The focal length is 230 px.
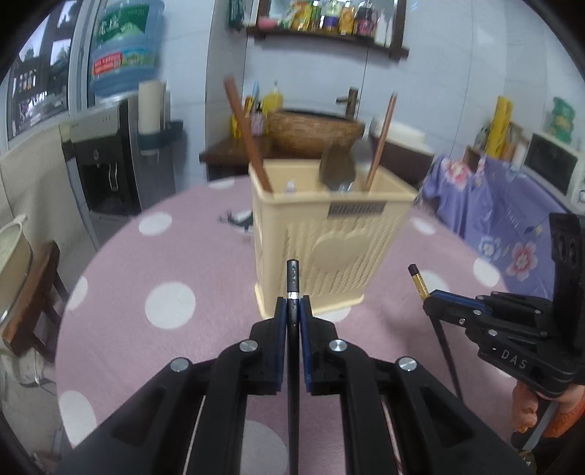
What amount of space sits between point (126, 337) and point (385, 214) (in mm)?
301

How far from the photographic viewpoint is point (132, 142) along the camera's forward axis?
50.8 cm

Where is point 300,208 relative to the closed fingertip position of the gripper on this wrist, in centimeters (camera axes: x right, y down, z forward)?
(0.5, -6.0, 2.0)

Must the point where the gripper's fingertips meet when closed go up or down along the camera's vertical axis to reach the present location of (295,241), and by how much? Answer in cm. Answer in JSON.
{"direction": "up", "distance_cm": 3.8}

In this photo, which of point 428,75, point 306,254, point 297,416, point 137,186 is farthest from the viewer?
point 428,75

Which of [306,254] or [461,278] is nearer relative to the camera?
[306,254]

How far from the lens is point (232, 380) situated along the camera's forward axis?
0.059 meters

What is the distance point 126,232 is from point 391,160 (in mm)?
735

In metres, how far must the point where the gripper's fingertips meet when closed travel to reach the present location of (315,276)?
0.081

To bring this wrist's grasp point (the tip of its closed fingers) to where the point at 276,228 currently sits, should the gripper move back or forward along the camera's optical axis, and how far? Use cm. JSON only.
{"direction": "forward", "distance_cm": 2.6}

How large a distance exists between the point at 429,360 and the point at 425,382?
0.215 meters

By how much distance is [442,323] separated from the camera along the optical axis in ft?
0.818

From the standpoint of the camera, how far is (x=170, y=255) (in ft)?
0.985

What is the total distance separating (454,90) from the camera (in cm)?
73.4

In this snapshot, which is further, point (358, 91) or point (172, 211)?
point (358, 91)

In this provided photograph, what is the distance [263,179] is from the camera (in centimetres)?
17.6

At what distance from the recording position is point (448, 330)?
0.239 metres

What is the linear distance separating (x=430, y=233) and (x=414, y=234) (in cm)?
4.9

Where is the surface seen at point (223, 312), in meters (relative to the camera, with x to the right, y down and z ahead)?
(-0.081, 0.077, 0.242)

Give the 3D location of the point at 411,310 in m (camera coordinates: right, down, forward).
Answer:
(0.161, 0.089, 0.266)

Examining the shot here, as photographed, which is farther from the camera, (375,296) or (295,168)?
(375,296)

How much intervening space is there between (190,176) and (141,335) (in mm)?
785

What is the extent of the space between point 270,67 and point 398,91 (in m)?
0.644

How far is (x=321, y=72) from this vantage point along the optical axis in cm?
83.3

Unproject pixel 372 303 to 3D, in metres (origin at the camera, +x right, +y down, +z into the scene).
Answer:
(0.102, 0.075, 0.272)

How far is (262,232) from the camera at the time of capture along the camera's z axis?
6.53 inches

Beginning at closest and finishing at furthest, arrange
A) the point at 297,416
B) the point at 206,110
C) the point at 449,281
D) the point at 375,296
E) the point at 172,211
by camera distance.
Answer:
the point at 297,416 < the point at 375,296 < the point at 449,281 < the point at 172,211 < the point at 206,110
